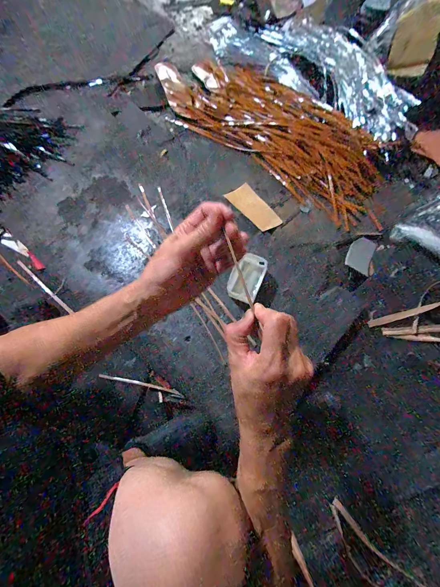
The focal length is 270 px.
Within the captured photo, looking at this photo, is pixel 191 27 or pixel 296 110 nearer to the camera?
pixel 296 110

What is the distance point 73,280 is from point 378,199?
2.695 feet

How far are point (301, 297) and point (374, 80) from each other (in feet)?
1.987

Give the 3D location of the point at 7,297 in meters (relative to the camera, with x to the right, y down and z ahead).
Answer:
(-0.535, 0.010, 0.673)

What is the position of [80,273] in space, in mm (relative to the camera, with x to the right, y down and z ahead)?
(-363, -52, 693)

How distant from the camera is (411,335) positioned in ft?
1.961

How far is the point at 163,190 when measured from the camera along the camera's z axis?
2.585 ft

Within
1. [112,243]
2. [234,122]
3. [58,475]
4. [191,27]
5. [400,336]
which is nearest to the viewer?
[58,475]

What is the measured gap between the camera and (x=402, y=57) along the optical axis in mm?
662

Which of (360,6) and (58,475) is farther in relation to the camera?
(360,6)

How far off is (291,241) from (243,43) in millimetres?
722

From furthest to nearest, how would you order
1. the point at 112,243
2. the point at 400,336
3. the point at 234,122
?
1. the point at 234,122
2. the point at 112,243
3. the point at 400,336

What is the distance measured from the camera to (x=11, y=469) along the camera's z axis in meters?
0.247

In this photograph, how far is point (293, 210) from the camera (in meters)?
0.711

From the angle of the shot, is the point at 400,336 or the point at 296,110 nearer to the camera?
the point at 400,336

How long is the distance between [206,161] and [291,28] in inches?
22.85

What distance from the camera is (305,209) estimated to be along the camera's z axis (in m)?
0.711

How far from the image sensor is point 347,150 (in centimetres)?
71.0

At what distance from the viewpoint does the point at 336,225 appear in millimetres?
703

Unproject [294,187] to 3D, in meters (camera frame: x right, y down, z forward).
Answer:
(0.202, -0.285, 0.721)

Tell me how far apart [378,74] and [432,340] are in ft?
2.236

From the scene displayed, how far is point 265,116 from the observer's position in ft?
2.542

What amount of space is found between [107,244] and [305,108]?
2.206 feet
